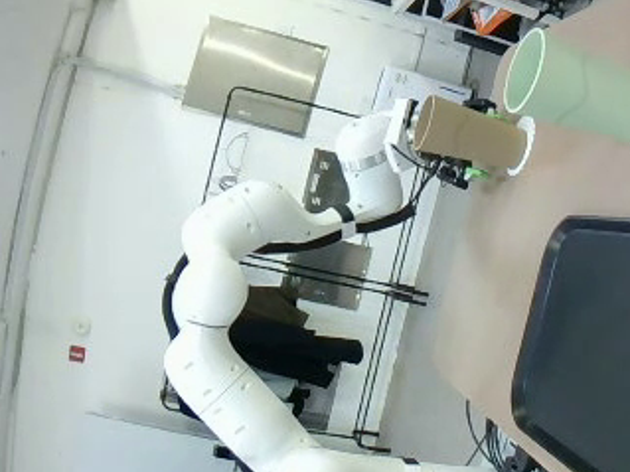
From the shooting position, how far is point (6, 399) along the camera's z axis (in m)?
4.483

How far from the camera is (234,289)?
1.149m

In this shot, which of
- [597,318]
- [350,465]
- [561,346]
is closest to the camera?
[597,318]

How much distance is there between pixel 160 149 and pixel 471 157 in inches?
149.07

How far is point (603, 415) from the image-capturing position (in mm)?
644

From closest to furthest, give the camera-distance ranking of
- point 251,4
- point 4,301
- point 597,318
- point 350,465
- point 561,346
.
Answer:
point 597,318, point 561,346, point 350,465, point 4,301, point 251,4

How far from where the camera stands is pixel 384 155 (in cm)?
124.6

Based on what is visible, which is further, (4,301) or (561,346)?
(4,301)

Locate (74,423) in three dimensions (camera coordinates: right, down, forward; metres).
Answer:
(-1.719, 1.257, 4.646)

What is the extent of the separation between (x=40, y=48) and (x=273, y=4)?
1.555 meters

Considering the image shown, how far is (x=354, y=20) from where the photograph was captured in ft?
15.117

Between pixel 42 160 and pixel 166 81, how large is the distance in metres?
0.955

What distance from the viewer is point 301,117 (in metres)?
4.605

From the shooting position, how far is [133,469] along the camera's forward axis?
4239mm

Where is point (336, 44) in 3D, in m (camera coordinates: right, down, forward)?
(0.117, -1.274, 4.605)

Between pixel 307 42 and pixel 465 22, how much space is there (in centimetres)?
120.2

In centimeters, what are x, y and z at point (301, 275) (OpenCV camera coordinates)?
(-9.3, 25.6, 463.9)

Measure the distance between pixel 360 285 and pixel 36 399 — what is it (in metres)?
2.410

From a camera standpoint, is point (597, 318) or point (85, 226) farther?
point (85, 226)

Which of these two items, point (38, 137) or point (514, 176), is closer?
point (514, 176)

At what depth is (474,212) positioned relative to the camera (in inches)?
46.82

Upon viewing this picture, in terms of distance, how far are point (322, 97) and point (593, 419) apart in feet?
13.486

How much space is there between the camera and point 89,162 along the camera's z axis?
4579 millimetres
